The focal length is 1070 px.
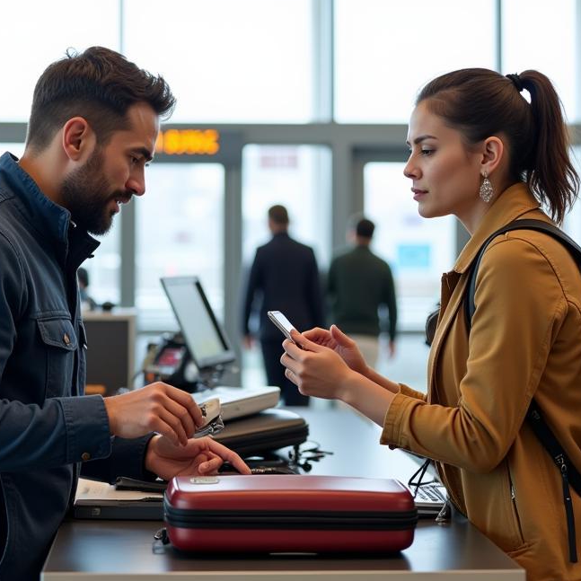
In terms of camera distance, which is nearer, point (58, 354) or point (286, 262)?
point (58, 354)

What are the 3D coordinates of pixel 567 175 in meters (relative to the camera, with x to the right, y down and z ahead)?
(0.43, -0.18, 1.68)

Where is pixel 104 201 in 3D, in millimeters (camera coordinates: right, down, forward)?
(-286, -136, 1622)

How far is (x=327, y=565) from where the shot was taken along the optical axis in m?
1.37

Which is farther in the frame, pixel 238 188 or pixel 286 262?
pixel 238 188

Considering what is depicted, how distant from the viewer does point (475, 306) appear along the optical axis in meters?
1.53

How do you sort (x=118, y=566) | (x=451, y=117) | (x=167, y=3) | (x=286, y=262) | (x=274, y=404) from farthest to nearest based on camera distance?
(x=167, y=3), (x=286, y=262), (x=274, y=404), (x=451, y=117), (x=118, y=566)

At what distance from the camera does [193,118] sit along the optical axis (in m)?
8.50

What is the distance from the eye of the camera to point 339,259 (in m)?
7.41

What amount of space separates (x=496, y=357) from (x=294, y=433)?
3.49 ft

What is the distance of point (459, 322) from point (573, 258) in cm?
19

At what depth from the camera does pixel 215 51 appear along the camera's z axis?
8.53 m

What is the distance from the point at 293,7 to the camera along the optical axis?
859 cm

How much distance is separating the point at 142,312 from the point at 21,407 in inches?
283

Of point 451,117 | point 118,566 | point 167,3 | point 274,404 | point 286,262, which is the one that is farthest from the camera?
point 167,3

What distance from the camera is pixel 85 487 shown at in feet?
6.51

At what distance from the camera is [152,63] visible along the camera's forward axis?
8464 mm

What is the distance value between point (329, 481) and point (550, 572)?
328 mm

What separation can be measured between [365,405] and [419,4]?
7556 millimetres

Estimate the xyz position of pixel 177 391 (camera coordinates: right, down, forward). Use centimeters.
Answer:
(-16, 14, 148)

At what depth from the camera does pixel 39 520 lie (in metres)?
1.52

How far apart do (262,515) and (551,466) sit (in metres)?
0.43

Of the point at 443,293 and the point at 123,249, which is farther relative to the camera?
the point at 123,249
